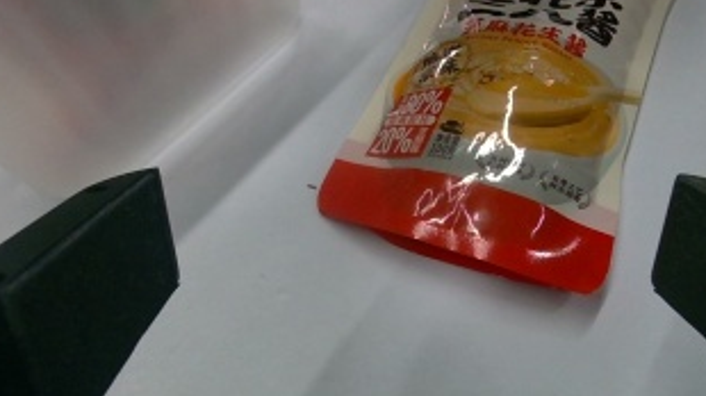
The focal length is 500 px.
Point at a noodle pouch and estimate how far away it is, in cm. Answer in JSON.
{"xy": [474, 171], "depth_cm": 14.7}
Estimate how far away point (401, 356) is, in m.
0.140
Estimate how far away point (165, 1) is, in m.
0.158
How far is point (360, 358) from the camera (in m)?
0.141
